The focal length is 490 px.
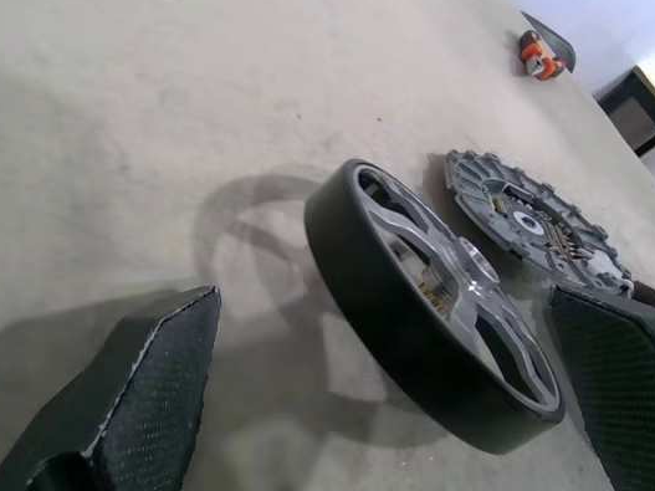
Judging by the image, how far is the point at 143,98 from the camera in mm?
128

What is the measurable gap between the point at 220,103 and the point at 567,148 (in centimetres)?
31.6

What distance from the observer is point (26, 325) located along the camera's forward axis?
8.4cm

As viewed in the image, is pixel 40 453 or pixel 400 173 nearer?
pixel 40 453

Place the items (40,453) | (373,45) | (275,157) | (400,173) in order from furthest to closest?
(373,45)
(400,173)
(275,157)
(40,453)

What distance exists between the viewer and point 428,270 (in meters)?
0.114

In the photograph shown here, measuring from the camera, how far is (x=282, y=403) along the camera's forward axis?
0.339ft

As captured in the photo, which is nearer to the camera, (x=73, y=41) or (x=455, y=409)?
(x=455, y=409)

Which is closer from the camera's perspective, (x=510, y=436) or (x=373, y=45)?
(x=510, y=436)

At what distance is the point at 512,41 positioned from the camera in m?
0.473

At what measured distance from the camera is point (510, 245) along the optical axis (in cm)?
17.8

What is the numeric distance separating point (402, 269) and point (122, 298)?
5.5cm

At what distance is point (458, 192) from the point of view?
0.609 feet

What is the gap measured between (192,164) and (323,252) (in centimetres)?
4.6

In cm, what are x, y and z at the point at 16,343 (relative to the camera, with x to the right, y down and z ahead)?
(-5.2, 1.6, 8.2)

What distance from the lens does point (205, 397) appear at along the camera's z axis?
0.095m

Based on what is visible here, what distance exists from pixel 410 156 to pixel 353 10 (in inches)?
3.80

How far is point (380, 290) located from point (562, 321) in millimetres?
39

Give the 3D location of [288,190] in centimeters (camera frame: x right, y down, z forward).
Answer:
(-1.1, -1.6, 14.2)

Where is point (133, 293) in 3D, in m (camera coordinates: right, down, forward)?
(-0.039, 0.010, 0.098)

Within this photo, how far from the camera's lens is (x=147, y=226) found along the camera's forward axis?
10.8 cm

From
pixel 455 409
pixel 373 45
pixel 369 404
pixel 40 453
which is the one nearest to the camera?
pixel 40 453

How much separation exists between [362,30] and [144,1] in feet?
0.398
